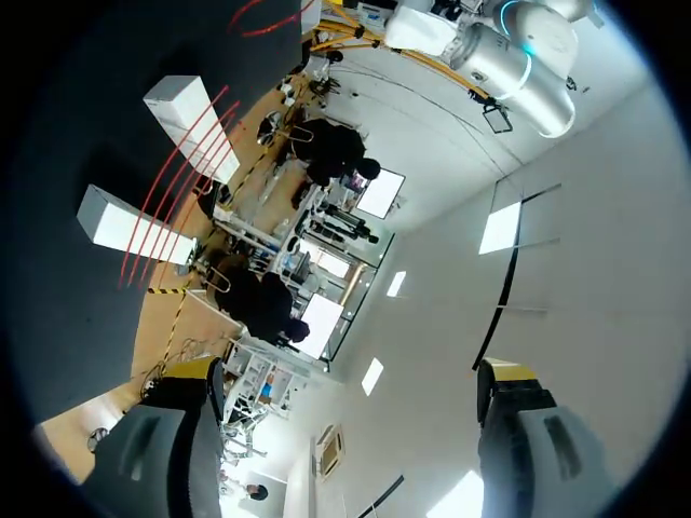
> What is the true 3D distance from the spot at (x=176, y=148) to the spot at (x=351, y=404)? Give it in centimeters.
435
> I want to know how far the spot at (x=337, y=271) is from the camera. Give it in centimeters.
627
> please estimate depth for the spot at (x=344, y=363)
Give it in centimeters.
536
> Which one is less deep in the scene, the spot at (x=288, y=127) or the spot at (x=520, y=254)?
spot at (x=520, y=254)
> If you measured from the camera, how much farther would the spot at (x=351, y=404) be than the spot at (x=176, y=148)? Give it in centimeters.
336
